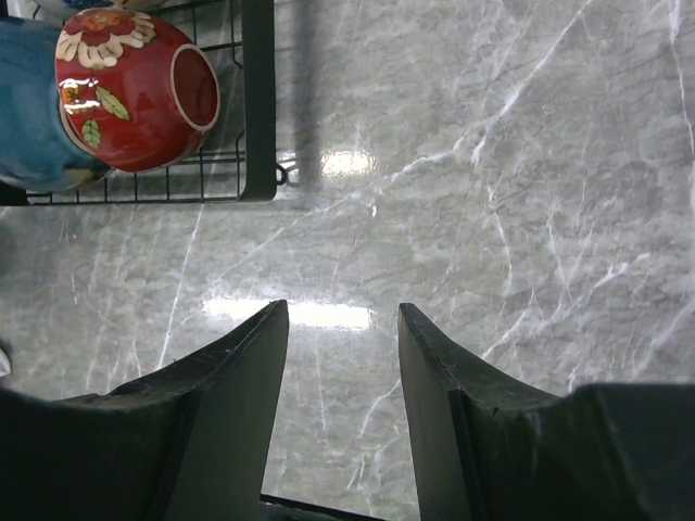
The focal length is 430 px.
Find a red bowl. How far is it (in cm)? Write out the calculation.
Pixel: (138, 87)
Edges: (62, 100), (213, 72)
Size in the image = sqrt((213 - 62)^2 + (100 - 72)^2) = 154 px
Physical size: about 10.3 cm
Depth = focal length * physical size / size in the image = 430 * 10.3 / 154 = 28.8 cm
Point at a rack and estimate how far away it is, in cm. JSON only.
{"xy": [235, 167], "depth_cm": 38.1}
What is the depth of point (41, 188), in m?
0.311
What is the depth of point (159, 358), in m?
0.438
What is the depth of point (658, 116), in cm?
28.3
